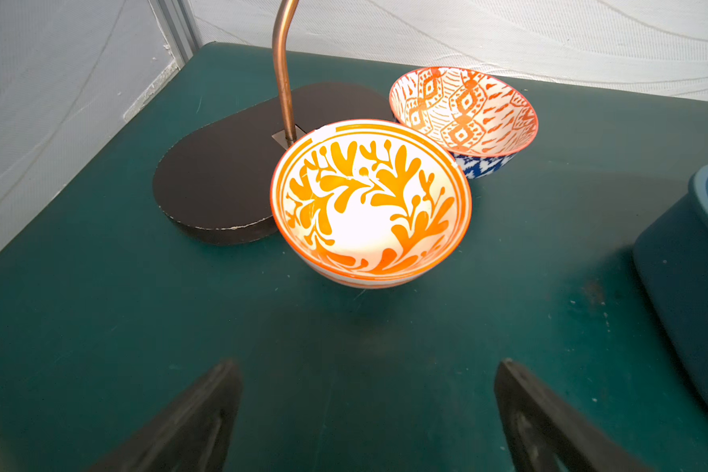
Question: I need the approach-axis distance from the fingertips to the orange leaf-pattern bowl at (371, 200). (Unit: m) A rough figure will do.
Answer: 0.11 m

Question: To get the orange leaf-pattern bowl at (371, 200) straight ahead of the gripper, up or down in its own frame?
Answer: Up

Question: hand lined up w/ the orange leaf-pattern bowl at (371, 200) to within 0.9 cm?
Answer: Nope

